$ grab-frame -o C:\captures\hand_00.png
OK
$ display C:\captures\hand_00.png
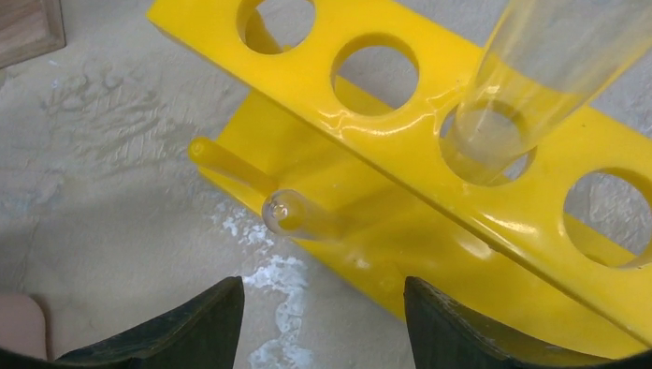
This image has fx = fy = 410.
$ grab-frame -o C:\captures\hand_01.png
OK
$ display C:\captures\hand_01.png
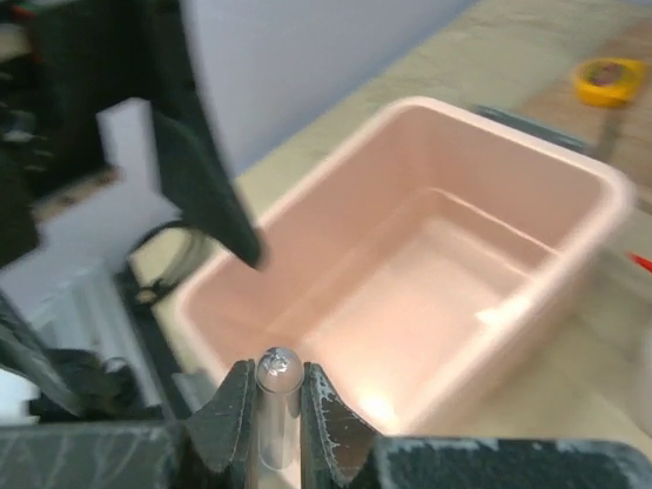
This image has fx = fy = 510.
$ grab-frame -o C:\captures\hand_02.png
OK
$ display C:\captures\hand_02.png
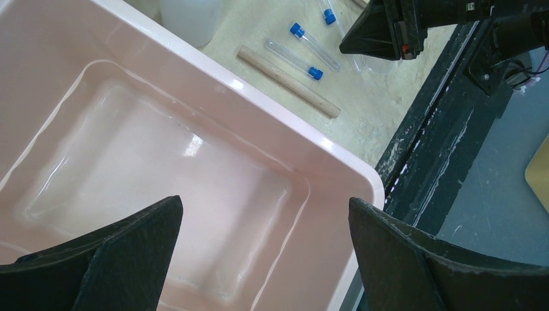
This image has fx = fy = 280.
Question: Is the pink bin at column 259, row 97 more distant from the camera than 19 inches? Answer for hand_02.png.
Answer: no

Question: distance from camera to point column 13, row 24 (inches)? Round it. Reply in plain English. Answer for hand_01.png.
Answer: 7 inches from the camera.

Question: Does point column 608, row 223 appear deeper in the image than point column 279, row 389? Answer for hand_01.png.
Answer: yes

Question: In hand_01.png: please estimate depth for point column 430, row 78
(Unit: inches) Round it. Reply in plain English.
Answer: Roughly 28 inches.

